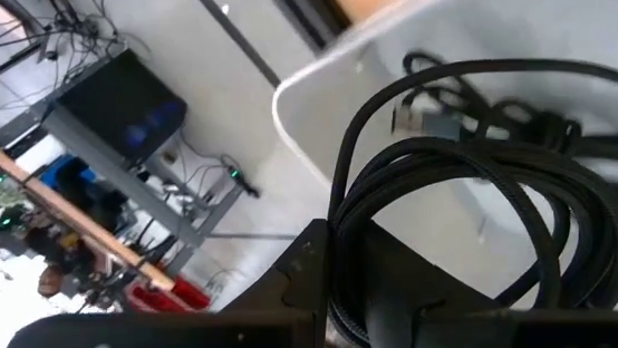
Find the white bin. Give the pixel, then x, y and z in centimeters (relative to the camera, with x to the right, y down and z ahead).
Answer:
(403, 36), at (4.7, -6.9, 18.0)

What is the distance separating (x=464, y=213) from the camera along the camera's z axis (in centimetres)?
21.9

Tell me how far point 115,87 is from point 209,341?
220.6cm

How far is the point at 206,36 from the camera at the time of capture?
5.188 feet

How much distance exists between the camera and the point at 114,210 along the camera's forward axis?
2724mm

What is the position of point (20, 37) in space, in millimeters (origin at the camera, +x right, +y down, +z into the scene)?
(-1771, -840, 2227)

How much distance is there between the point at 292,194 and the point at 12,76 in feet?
7.424

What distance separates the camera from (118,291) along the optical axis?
2.377 meters

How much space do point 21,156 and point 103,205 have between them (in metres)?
0.763

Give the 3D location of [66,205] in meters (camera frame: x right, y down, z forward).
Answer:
(-1.243, 0.163, 1.858)

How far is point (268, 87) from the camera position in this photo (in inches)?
64.18

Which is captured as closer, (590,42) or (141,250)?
(590,42)

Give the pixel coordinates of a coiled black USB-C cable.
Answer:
(459, 210)

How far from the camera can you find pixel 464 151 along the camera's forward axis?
0.090 metres

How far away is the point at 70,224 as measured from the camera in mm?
1912

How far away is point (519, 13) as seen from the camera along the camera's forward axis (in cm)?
14.7

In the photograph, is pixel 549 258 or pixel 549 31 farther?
pixel 549 31

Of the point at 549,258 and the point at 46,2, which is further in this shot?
the point at 46,2

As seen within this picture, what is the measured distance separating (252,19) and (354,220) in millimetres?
1437
